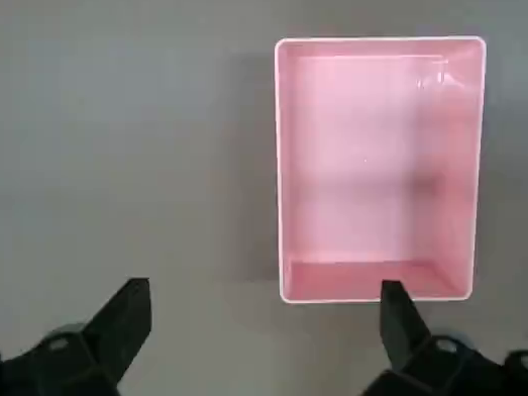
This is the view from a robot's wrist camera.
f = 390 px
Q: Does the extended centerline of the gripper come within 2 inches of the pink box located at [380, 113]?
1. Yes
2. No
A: 2
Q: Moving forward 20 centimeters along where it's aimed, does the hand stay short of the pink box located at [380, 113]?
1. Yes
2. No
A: 1
